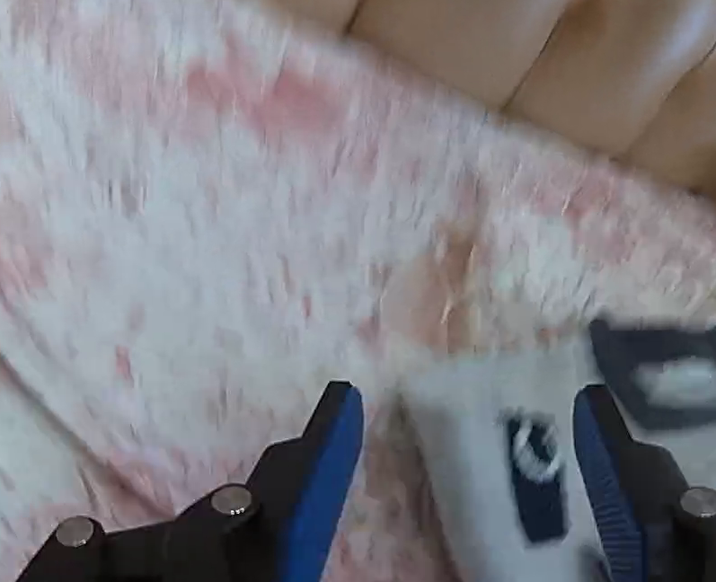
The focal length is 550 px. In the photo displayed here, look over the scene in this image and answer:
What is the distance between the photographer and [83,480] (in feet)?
0.350

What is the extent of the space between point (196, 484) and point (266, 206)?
9.3 cm

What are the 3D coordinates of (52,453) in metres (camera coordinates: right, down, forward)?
(-0.069, 0.035, 0.105)

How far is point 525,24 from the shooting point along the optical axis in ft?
1.027

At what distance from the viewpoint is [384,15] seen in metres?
0.313

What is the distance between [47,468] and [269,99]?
15.5 cm

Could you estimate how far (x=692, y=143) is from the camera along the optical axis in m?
0.405

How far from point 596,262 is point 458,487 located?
0.176 metres

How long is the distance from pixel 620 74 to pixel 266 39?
261 millimetres

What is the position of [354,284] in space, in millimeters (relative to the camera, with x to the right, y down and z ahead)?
(-1, -2, 183)

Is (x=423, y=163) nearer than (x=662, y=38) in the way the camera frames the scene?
Yes

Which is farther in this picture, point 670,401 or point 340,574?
point 670,401

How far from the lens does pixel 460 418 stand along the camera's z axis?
0.519 ft

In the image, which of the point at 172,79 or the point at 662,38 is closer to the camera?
the point at 172,79

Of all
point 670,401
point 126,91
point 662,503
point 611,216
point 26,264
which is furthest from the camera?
point 611,216

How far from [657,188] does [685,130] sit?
0.075 m

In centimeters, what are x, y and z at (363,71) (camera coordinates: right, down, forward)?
(0.0, -10.9, 26.3)

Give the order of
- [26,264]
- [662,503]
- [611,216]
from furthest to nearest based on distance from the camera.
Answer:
[611,216]
[26,264]
[662,503]

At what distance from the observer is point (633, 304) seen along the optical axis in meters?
0.265

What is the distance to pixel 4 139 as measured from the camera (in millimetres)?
133

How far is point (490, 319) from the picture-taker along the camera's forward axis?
21.3cm

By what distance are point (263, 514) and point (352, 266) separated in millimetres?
114

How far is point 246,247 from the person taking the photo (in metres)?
0.167
